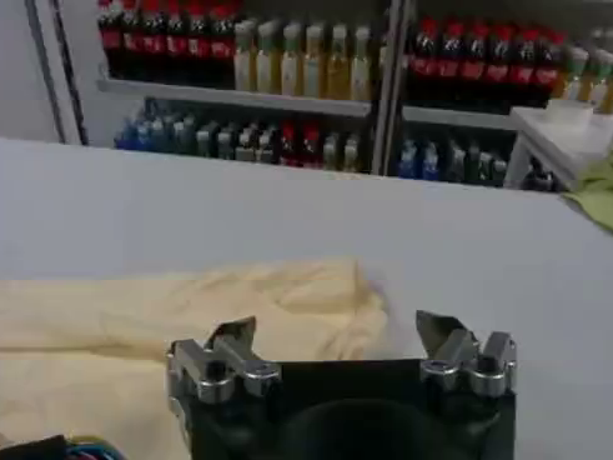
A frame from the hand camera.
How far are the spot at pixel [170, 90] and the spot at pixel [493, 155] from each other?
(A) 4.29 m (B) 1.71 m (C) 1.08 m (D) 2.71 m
(C)

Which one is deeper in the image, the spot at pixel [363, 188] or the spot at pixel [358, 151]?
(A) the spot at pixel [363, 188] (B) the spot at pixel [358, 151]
(B)

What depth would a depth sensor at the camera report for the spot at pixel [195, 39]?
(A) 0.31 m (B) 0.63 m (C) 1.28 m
(C)

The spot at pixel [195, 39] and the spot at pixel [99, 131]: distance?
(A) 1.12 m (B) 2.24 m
(A)

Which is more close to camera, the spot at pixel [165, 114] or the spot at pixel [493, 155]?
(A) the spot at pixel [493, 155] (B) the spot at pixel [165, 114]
(A)

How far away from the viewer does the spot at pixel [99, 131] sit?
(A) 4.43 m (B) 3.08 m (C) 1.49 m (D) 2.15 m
(D)

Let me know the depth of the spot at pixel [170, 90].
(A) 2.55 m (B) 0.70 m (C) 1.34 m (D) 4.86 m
(C)

